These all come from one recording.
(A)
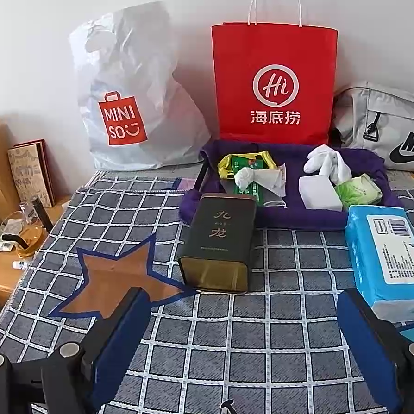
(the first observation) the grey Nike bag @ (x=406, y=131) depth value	50.3 centimetres
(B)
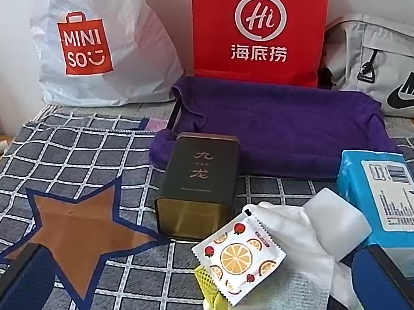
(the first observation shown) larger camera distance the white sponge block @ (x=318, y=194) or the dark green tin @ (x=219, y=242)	The white sponge block
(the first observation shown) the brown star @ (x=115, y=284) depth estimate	34.5 centimetres
